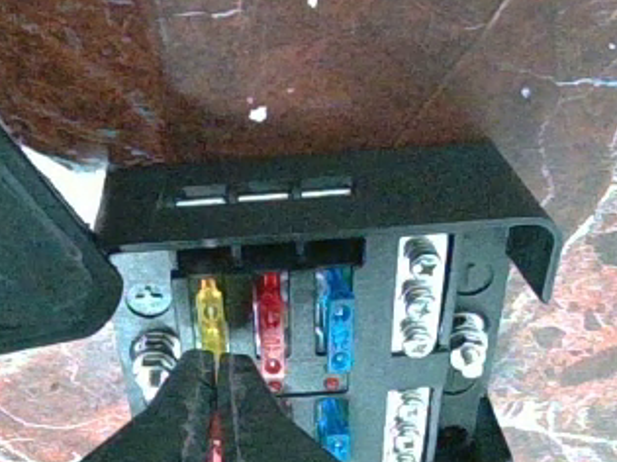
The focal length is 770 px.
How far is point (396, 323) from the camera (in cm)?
15.8
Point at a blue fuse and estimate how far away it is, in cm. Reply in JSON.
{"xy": [337, 304], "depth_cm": 14.6}
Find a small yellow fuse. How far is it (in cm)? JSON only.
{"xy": [210, 314], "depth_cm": 14.9}
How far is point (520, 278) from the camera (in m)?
0.183
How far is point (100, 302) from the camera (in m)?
0.135
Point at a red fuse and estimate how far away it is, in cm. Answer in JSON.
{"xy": [271, 288], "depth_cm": 15.0}
